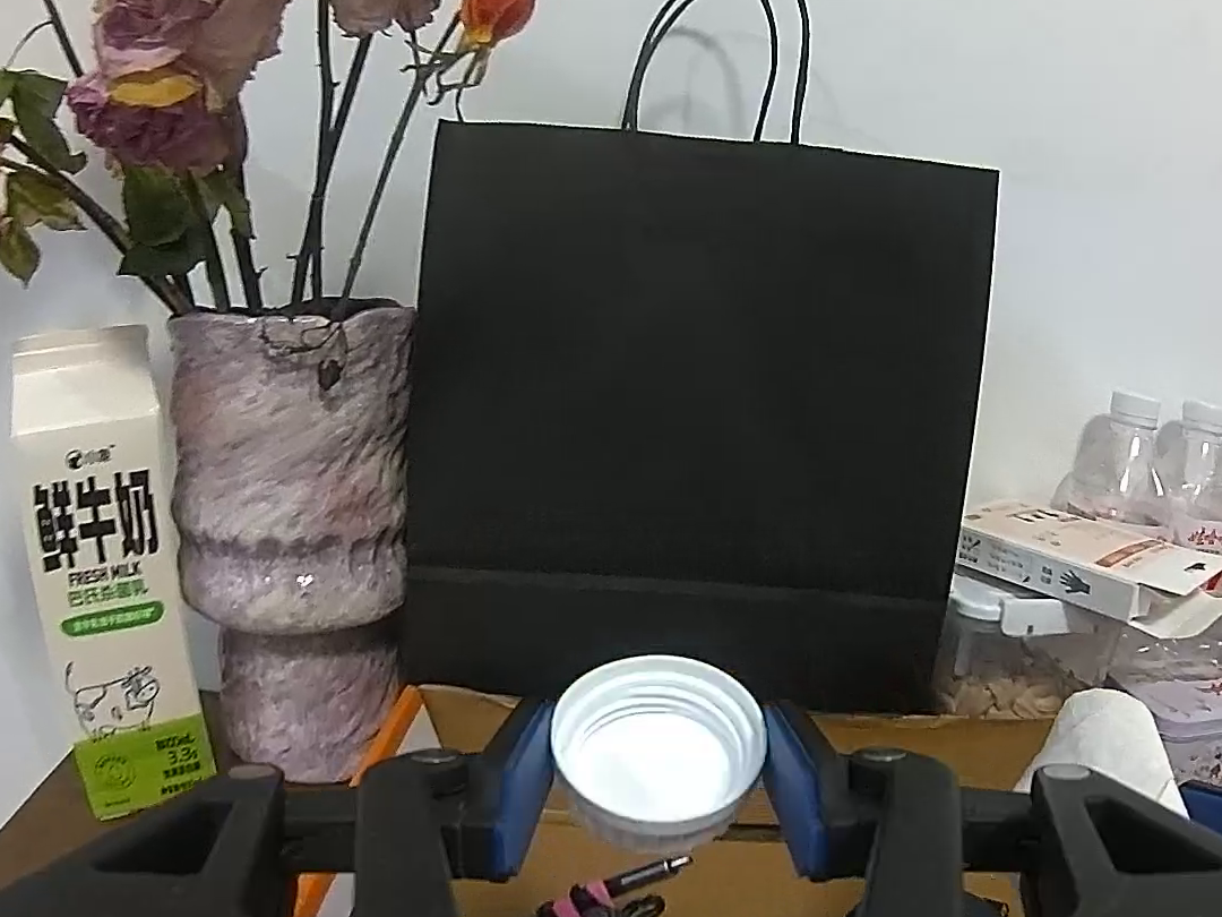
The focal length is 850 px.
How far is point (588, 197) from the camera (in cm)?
34.1
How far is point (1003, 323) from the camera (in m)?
0.469
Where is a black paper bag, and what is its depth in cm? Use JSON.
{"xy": [699, 367], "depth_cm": 35.7}
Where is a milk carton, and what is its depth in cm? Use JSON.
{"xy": [84, 392], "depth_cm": 30.5}
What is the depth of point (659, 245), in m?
0.346
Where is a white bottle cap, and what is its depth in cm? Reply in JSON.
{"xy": [1133, 408], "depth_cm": 45.3}
